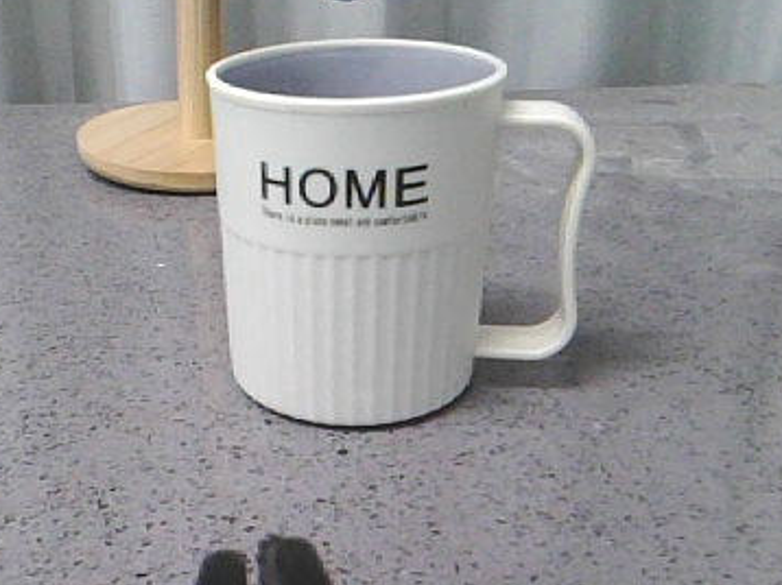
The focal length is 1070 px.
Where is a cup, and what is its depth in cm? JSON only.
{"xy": [357, 140], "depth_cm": 26.4}
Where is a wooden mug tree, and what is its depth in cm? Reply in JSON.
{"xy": [147, 145], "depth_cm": 53.9}
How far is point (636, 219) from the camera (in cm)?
46.1
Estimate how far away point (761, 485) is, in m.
0.277
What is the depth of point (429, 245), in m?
0.282
